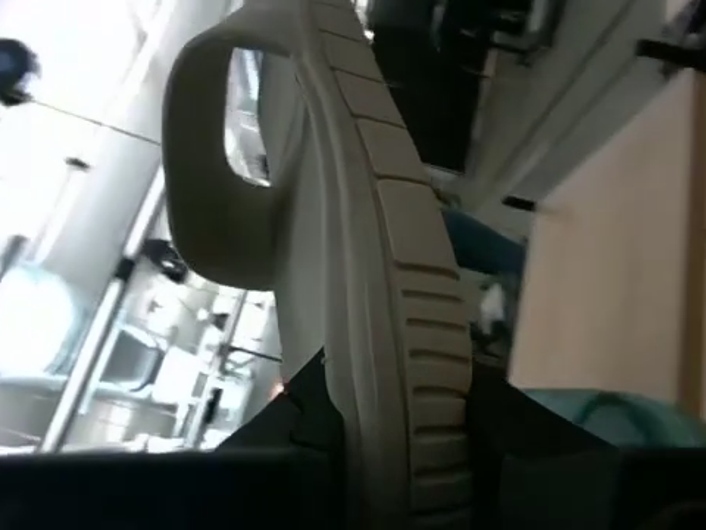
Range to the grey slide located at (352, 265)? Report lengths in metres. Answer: 0.08 meters
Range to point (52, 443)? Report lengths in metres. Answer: 2.39 meters
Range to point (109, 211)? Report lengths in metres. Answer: 2.97 meters
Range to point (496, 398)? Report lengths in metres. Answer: 0.07 meters
